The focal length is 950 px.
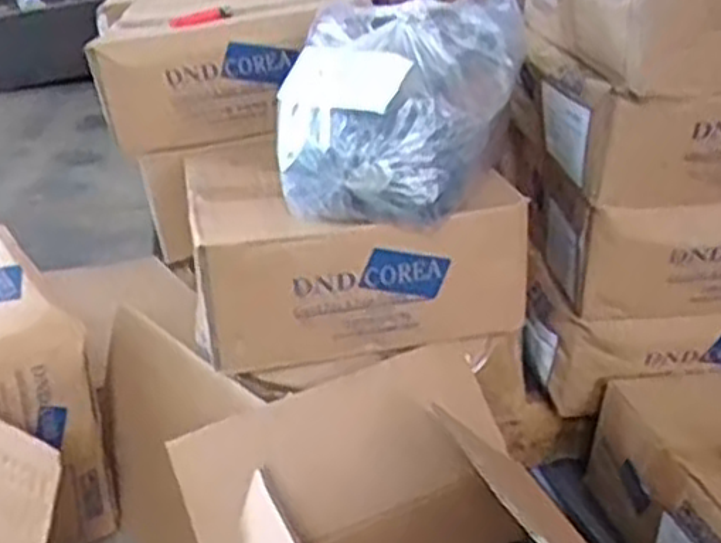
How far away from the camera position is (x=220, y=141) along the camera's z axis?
3.828 ft

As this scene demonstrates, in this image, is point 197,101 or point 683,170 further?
point 197,101

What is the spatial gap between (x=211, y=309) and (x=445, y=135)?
0.28 meters

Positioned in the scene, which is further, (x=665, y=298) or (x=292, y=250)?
(x=665, y=298)

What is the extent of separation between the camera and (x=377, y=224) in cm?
91.4

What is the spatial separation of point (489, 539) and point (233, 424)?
0.28 m

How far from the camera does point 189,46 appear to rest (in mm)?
1128

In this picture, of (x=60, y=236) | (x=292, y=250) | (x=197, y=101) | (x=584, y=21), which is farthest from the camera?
(x=60, y=236)

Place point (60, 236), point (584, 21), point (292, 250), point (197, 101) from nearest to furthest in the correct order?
1. point (292, 250)
2. point (584, 21)
3. point (197, 101)
4. point (60, 236)

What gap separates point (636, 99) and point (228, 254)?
0.43 m

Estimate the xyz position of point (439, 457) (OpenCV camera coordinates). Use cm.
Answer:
(7.8, 18.3, 93.2)

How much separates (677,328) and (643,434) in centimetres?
12.9

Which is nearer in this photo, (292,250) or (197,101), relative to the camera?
(292,250)

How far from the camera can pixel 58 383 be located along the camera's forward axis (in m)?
1.00

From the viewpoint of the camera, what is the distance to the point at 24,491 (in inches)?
35.40

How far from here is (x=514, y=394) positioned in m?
1.08

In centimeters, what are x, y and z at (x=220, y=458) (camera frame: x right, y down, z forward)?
(-13.8, 18.4, 93.2)

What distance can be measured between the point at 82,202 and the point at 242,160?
1.19 meters

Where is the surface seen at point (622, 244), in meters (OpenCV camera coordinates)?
(0.279, -0.029, 1.011)

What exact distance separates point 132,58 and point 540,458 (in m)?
0.69

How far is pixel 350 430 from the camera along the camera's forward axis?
3.126 ft

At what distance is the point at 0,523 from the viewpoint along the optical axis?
92.0cm

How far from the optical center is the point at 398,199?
889 millimetres
